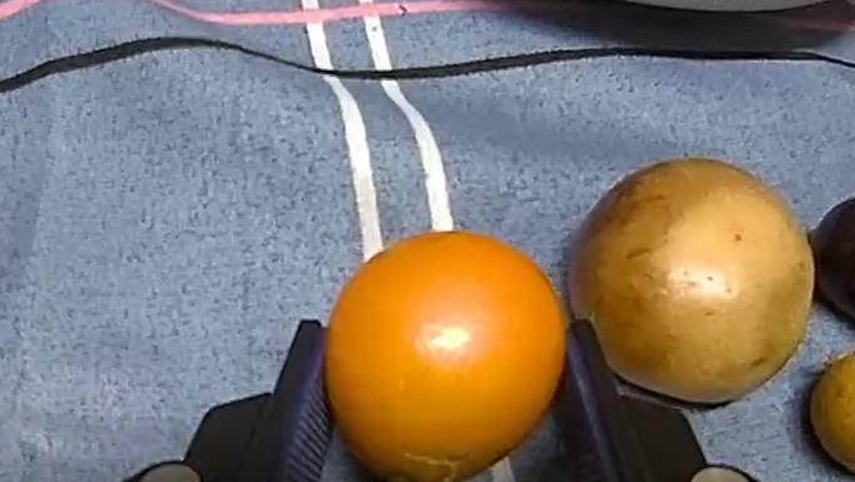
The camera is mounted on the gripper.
From the viewpoint of someone looking back toward the camera, is the large tan fruit at (689,273) right of the orange fruit at (444,353)? No.
If a finger tracing straight across the picture must touch the large tan fruit at (689,273) before the orange fruit at (444,353), does it start from the right or left? Right.
